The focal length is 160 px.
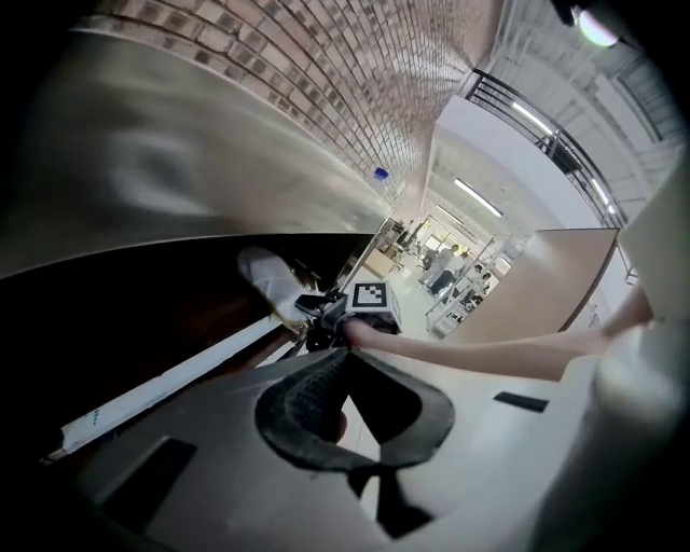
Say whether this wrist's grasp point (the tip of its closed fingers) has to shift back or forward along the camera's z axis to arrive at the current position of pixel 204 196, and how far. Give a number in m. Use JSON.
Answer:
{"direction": "back", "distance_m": 0.052}

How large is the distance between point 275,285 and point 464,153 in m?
3.205

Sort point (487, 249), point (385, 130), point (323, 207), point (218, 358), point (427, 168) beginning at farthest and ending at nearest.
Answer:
point (427, 168), point (487, 249), point (385, 130), point (218, 358), point (323, 207)

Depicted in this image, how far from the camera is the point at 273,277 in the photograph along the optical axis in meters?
0.375

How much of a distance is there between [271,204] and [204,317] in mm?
270

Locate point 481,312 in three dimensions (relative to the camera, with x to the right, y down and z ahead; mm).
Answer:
(1210, 345, 1213)

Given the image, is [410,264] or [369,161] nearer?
[369,161]

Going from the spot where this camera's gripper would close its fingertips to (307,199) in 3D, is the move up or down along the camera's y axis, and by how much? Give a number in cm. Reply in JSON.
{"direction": "up", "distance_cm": 11.6}

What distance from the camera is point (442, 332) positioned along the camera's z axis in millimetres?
2755

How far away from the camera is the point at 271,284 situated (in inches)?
14.16

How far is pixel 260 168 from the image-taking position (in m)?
0.074

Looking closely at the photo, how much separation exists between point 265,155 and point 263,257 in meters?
0.390

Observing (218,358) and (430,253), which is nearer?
(218,358)

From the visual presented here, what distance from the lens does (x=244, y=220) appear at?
88mm

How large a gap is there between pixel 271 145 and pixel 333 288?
49.2cm

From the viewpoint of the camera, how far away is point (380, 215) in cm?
36.4

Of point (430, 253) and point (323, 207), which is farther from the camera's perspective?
point (430, 253)

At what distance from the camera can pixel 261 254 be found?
1.359 feet

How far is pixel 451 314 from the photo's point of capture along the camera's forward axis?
276.3 centimetres

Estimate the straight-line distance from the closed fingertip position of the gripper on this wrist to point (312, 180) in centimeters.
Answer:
13.2

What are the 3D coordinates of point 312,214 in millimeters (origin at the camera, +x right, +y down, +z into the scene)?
(-33, -57, 146)

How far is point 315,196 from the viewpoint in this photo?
0.440ft

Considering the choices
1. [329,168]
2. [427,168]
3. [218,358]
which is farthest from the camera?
[427,168]

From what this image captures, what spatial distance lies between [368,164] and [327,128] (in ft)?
2.036

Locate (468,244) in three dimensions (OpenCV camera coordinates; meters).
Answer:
(3.505, -0.871, 4.064)

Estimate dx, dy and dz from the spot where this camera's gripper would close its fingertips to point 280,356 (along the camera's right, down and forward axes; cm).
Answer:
(-25.8, 25.5, 43.6)

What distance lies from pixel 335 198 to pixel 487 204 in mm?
4156
